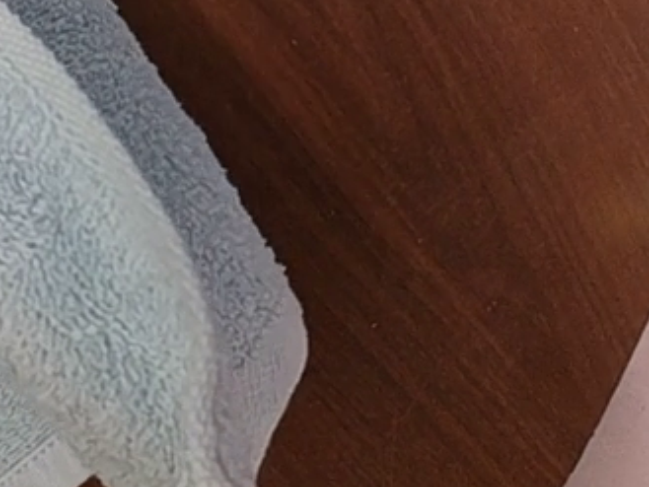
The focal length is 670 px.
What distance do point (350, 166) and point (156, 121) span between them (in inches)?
3.01

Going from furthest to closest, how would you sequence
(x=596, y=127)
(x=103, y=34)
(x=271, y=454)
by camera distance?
(x=596, y=127), (x=271, y=454), (x=103, y=34)

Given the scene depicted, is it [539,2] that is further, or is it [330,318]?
[539,2]

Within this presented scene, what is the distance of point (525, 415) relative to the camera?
285 millimetres

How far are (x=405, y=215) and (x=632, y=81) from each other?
186 millimetres

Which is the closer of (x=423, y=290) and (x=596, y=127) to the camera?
(x=423, y=290)

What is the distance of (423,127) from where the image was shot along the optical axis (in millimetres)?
244

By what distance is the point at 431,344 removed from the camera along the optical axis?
24.9cm

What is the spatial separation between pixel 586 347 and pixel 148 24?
24.8 centimetres

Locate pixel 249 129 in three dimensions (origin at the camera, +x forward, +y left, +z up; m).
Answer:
(0.203, 0.023, 0.035)

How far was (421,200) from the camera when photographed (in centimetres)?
24.4

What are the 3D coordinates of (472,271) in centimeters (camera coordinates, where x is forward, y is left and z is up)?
(26.0, -5.8, -1.1)

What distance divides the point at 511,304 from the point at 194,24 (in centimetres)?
17.2

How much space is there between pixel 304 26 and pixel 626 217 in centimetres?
21.0

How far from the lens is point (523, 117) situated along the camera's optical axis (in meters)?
0.278

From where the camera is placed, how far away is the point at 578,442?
0.311 metres

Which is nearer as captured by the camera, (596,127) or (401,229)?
(401,229)

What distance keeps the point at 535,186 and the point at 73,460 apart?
213mm

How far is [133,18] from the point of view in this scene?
18.0 centimetres

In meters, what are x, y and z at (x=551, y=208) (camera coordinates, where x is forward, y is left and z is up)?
(0.289, -0.102, 0.014)

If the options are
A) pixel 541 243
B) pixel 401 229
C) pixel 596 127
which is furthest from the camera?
pixel 596 127

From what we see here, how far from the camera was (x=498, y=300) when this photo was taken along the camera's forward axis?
0.886 ft

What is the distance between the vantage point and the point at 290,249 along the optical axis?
21.2 centimetres
